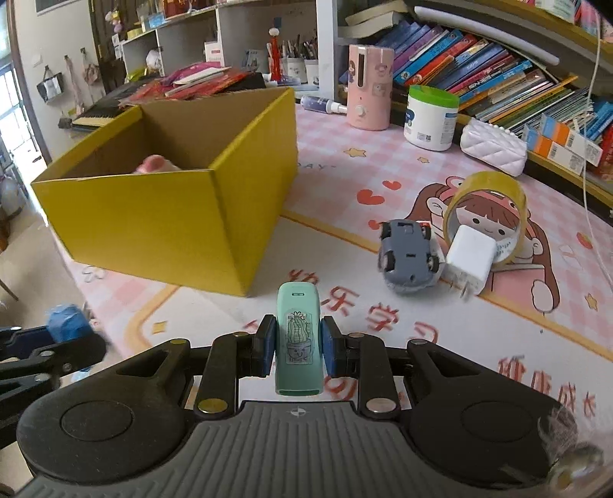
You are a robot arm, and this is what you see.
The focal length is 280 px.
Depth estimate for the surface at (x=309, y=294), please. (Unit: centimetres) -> 14.0
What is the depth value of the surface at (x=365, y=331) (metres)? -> 0.210
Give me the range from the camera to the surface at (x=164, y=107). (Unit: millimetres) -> 335
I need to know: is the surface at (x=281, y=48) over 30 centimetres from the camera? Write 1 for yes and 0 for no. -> 1
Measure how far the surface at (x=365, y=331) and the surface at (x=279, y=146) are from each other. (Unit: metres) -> 0.192
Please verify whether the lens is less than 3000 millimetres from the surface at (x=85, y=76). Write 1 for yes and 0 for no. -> 1
